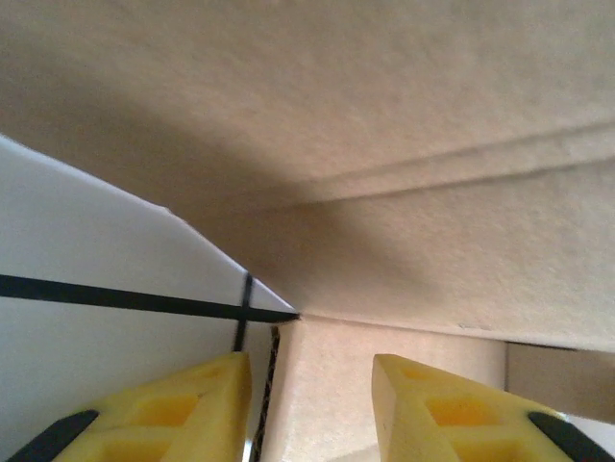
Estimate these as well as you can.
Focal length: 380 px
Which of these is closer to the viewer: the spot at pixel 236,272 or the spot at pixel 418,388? The spot at pixel 418,388.
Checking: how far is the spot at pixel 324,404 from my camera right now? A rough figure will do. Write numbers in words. Five inches.
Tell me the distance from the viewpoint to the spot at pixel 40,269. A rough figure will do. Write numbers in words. Three inches.
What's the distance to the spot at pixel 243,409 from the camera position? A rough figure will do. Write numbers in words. Three inches.
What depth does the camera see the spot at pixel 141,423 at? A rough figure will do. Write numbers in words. Three inches.
